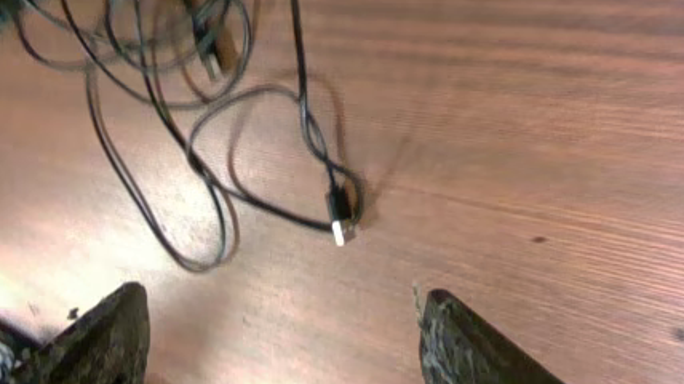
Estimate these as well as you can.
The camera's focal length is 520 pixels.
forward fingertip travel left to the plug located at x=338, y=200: 7.0 inches
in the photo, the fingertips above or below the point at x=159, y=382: above
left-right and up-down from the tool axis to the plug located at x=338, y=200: right by 1.0 inches / down by 3.7 inches
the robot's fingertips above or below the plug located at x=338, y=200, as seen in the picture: below
